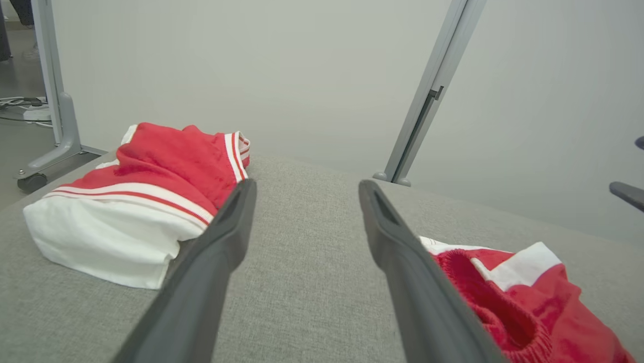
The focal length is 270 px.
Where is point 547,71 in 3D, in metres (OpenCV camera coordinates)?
(0.519, -0.254, 0.607)

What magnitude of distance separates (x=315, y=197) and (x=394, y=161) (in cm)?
46.4

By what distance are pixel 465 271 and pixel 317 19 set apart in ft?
1.958

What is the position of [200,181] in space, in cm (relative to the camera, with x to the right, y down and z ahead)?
(-10.5, 0.0, 23.0)

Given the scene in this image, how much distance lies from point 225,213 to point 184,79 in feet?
2.487

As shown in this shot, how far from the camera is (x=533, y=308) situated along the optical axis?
0.683ft

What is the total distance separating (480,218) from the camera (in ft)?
1.371

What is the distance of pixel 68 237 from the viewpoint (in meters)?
0.184

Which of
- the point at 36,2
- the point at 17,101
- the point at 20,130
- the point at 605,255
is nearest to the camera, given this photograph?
the point at 605,255

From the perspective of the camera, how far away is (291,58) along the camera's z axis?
64.9cm

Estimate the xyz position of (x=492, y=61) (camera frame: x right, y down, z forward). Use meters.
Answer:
(0.394, -0.277, 0.611)

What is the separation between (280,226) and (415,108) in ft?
1.760

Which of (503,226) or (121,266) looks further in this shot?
(503,226)

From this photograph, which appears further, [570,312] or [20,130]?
[20,130]

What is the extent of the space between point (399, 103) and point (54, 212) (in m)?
0.666

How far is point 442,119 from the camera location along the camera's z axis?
0.689m

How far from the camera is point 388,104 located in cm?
68.4

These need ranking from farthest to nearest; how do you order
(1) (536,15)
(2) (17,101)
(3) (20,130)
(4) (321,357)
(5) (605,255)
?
(2) (17,101) > (3) (20,130) > (1) (536,15) > (5) (605,255) > (4) (321,357)

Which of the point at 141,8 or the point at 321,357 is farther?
the point at 141,8

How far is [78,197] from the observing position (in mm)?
199

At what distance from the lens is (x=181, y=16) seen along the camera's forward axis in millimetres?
623

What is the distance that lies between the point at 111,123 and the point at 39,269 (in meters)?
0.769

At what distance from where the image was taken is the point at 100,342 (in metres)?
0.168
